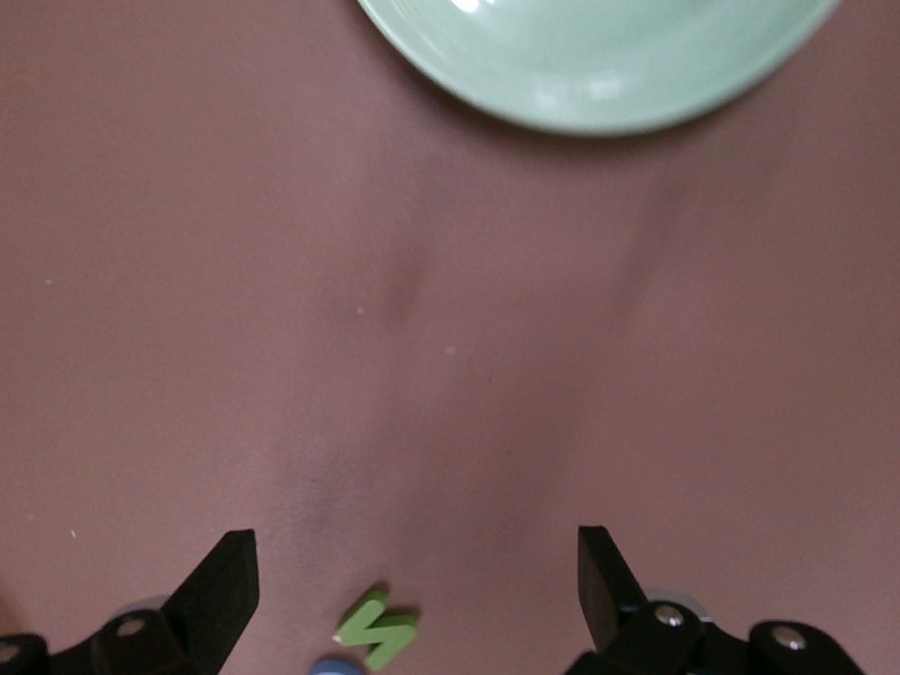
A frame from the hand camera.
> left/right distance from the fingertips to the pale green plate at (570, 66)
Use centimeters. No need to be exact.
right by 6 cm
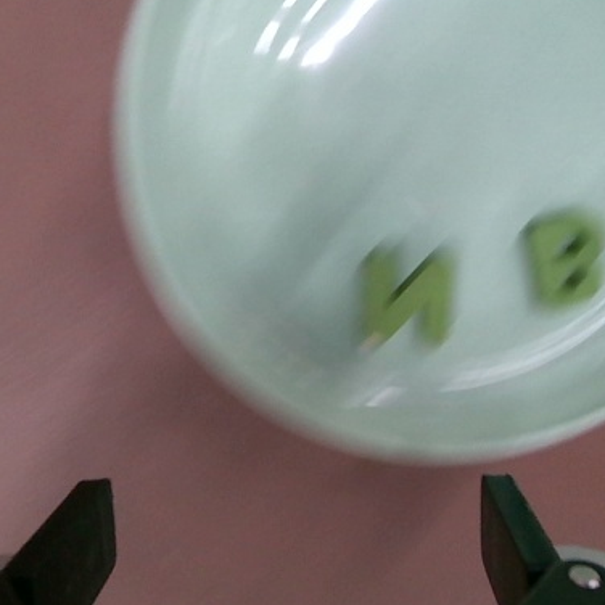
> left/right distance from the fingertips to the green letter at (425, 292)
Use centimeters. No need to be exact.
right by 4 cm
